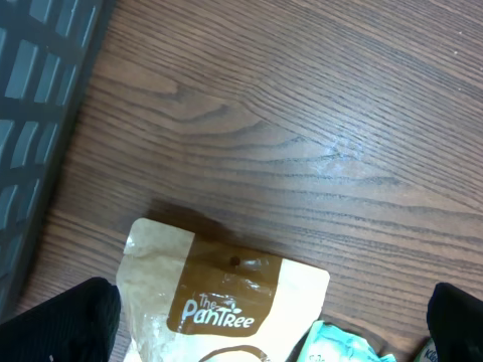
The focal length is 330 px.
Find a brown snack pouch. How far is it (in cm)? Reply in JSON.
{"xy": [222, 301], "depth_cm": 22.7}
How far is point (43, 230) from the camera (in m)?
0.25
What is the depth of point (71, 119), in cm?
21.5
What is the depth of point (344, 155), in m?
0.26
